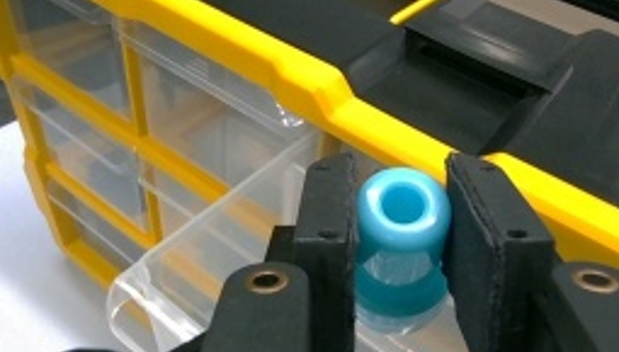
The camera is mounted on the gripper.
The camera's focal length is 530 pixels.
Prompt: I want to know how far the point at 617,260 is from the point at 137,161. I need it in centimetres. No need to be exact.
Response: Roughly 26 cm in a straight line.

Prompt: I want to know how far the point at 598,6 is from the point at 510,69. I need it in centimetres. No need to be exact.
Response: Roughly 78 cm in a straight line.

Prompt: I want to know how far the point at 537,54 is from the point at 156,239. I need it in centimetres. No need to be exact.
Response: Roughly 27 cm in a straight line.

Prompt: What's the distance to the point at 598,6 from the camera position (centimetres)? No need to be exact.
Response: It's 83 cm away.

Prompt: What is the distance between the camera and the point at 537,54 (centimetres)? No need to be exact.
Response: Looks like 23 cm.

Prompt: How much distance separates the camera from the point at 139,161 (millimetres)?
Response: I'd say 318 mm.

